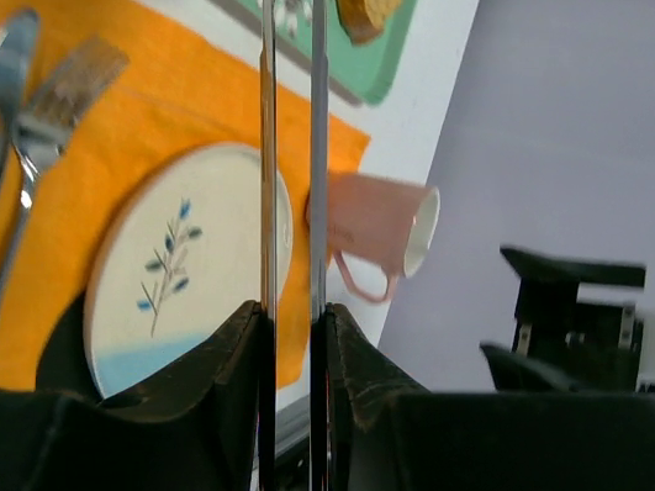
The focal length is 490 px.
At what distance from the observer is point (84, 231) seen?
0.26 metres

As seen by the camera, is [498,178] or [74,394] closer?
[74,394]

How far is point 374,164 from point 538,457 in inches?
22.83

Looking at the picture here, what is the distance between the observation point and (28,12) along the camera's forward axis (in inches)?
7.91

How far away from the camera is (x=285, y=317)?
1.612 feet

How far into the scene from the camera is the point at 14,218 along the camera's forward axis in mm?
220

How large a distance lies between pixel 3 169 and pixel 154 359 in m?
0.17

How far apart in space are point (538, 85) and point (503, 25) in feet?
0.41

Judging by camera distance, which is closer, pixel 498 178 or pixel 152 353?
pixel 152 353

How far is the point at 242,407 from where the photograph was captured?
0.354ft

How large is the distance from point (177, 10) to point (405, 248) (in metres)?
0.25

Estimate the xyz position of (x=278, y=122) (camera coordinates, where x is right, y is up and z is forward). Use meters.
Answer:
(-0.039, 0.096, 0.381)

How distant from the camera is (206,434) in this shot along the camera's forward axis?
74 mm

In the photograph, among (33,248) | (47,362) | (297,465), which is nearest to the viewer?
(33,248)

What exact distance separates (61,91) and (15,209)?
58mm

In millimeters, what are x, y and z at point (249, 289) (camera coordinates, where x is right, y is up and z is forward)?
(-66, -37, 411)

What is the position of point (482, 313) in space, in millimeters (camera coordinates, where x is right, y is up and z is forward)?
(270, -120, 847)

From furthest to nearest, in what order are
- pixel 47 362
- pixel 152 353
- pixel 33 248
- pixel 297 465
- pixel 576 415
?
pixel 297 465 > pixel 152 353 > pixel 47 362 > pixel 33 248 > pixel 576 415

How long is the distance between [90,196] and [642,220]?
78.7 cm

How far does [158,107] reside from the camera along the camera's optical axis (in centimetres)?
27.2

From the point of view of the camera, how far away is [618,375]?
394 millimetres

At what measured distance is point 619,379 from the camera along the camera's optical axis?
392 millimetres
